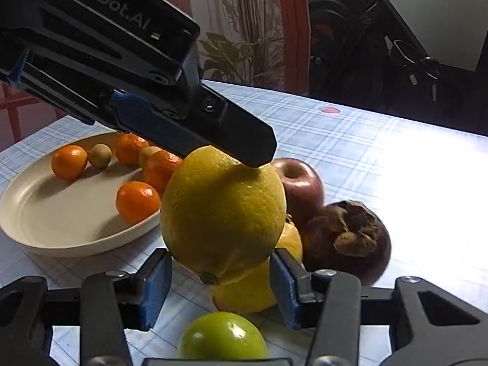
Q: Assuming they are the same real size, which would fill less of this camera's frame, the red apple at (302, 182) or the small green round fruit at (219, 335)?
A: The red apple
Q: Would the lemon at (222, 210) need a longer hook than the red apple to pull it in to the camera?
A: No
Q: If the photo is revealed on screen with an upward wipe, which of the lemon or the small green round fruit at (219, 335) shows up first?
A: The small green round fruit
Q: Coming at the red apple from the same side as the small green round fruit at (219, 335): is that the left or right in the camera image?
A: Left
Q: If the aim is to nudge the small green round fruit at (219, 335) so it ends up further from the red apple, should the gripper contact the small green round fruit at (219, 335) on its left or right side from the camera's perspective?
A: Right
